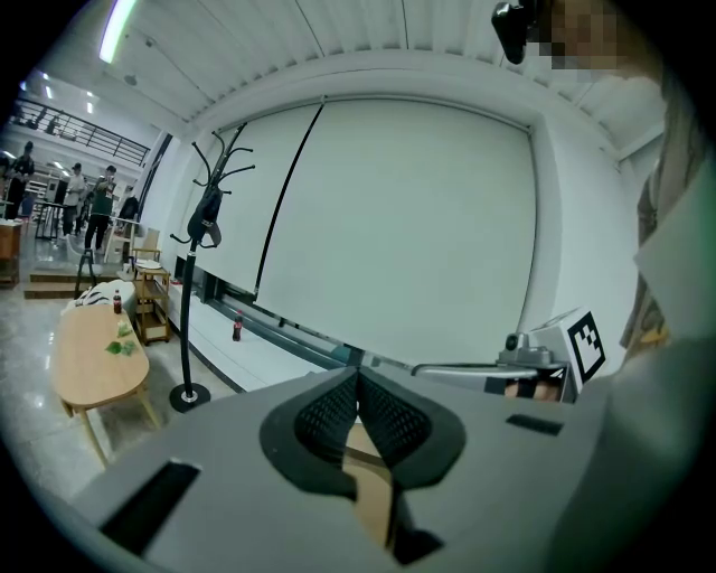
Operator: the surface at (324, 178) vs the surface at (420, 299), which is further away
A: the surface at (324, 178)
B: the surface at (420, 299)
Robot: A
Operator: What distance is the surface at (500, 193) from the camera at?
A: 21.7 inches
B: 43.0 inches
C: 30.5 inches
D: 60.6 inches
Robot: C
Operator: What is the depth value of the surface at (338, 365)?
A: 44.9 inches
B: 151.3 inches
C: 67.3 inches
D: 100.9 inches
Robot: A
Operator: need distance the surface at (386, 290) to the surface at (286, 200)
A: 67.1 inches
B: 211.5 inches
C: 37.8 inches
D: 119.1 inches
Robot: C
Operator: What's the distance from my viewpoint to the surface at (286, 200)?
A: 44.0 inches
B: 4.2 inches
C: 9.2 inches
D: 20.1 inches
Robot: A
